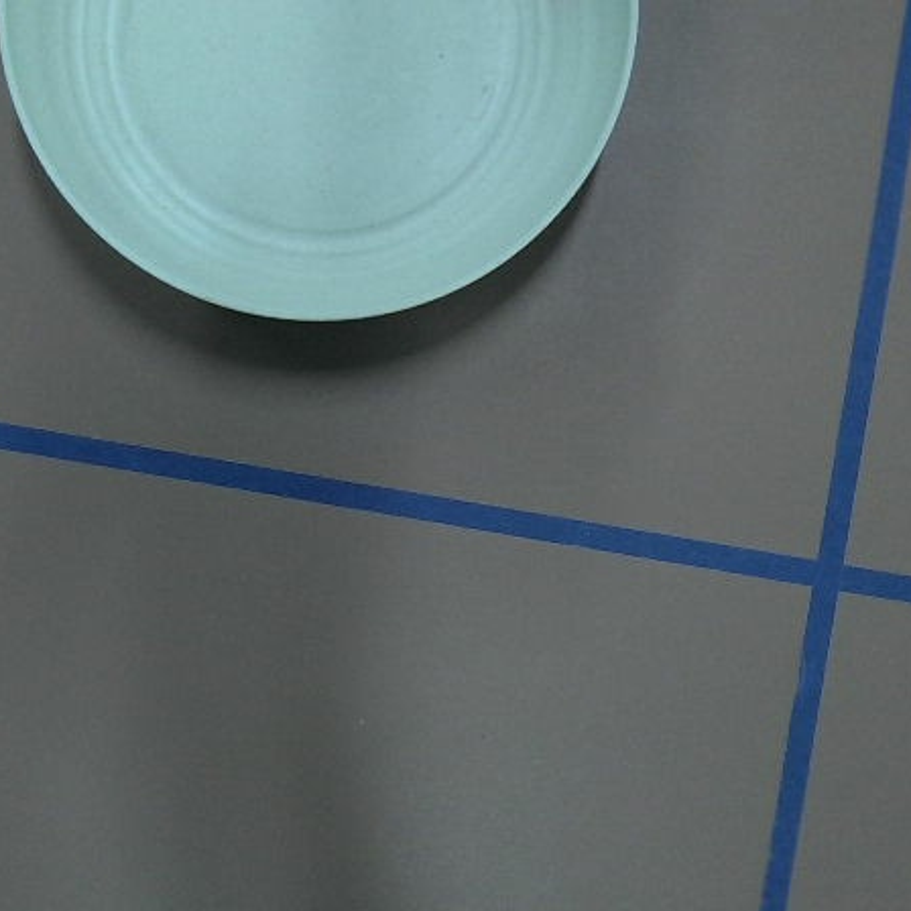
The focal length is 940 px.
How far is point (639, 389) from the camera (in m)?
0.364
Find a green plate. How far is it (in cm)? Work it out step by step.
Location: (293, 157)
Endpoints: (41, 159), (594, 159)
Size in pixels = 594 - 41 = 553 px
True size ~ 19.7 cm
Depth = focal length * true size / size in pixels = 940 * 19.7 / 553 = 33.5 cm
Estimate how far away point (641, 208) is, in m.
0.365
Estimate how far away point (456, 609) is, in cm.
36.3
